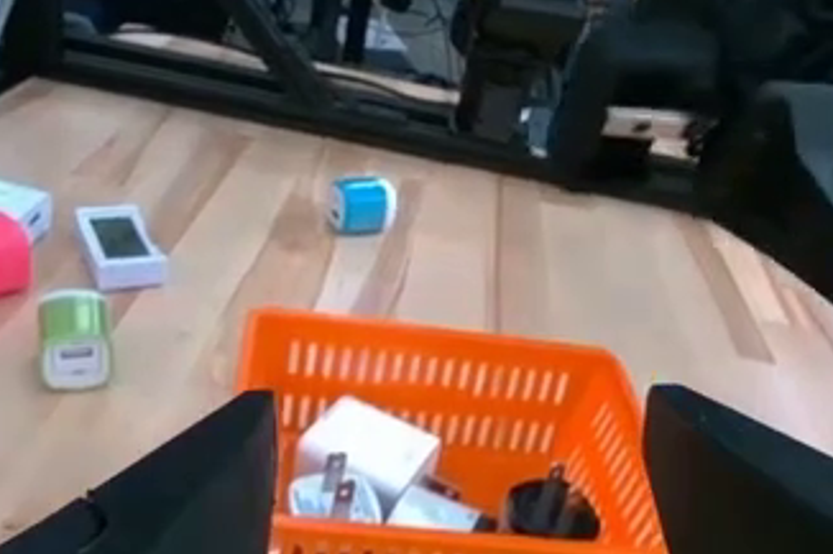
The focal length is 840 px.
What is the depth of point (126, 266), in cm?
42.4
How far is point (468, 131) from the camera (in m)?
0.654
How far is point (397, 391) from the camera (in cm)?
34.3
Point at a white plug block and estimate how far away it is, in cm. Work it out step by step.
Position in the image: (392, 453)
Edges: (310, 427), (421, 479)
Apparent size = sqrt((421 - 310)^2 + (479 - 427)^2) = 123 px
Physical size ≈ 4.5 cm
Depth = focal length * physical size / apparent size = 840 * 4.5 / 123 = 30.7 cm
